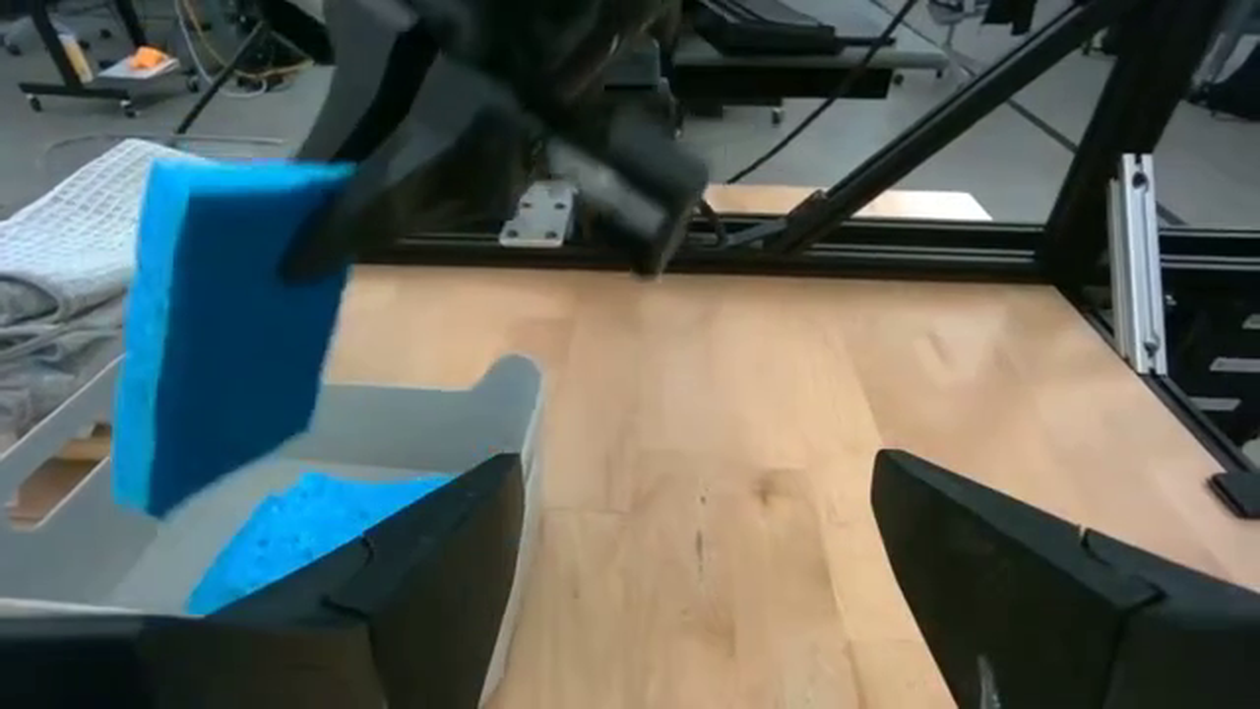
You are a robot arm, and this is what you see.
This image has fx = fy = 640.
- the blue sponge at pixel (229, 331) breadth: 6 cm
- viewer distance to the blue sponge at pixel (229, 331): 17 cm
